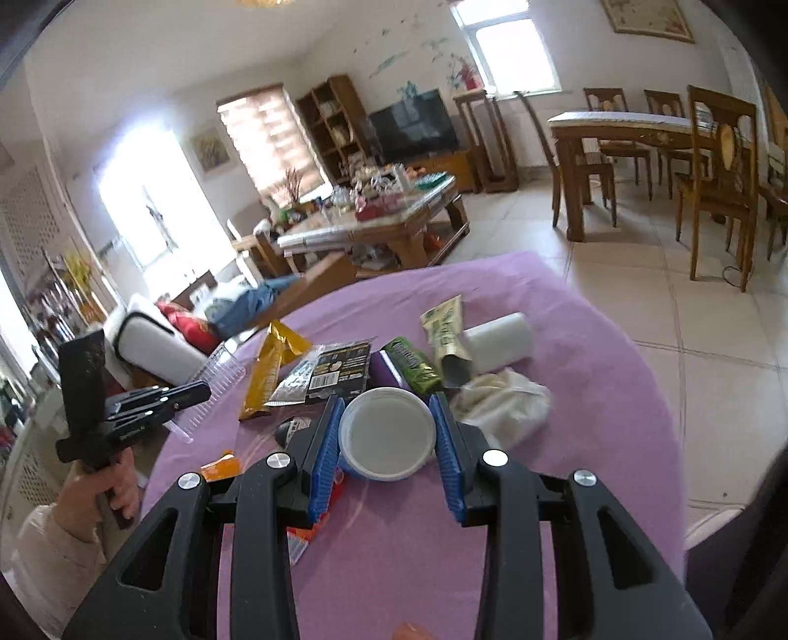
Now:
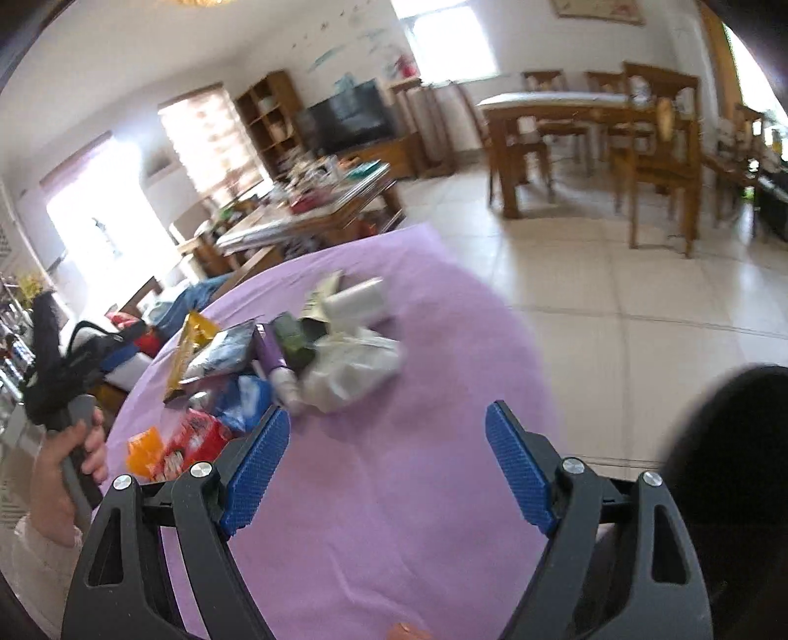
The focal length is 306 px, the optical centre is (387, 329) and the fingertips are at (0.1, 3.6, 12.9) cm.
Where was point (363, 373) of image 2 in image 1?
[521, 424]
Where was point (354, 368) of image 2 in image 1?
[513, 419]
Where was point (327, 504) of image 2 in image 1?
[472, 561]
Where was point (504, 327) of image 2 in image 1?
[645, 378]
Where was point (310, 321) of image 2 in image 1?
[451, 358]
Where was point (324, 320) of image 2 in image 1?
[466, 358]
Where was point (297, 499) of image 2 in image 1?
[444, 557]
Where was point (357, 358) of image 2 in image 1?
[514, 406]
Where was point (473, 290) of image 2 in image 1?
[611, 334]
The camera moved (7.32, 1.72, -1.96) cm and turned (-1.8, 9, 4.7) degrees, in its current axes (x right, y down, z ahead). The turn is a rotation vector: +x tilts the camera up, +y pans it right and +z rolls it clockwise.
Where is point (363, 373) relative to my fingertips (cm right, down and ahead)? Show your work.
In image 1: (521, 424)
Lens distortion: too large to triangulate
Depth by eye ≈ 19.6 cm
Right of the camera = (x - centre x) * depth / focal length = (363 - 387) * 19.6 / 306 = -1.5 cm
Down from the camera = (y - centre y) * depth / focal length = (373 - 329) * 19.6 / 306 = 2.8 cm
Offset = (right, down, depth) - fingertips = (-1.5, 2.8, 19.6) - (0.1, 3.6, 12.9) = (-1.6, -0.8, 6.7) cm
Would the fingertips close on that exact spot? no
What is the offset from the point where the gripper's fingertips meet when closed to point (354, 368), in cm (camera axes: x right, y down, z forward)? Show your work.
In image 1: (513, 419)
Lens distortion: too large to triangulate
Depth by eye ≈ 19.5 cm
Right of the camera = (x - centre x) * depth / focal length = (354 - 387) * 19.5 / 306 = -2.1 cm
Down from the camera = (y - centre y) * depth / focal length = (368 - 329) * 19.5 / 306 = 2.5 cm
Offset = (right, down, depth) - fingertips = (-2.1, 2.5, 19.5) - (0.1, 3.6, 12.9) = (-2.2, -1.1, 6.6) cm
Would the fingertips close on that exact spot? no
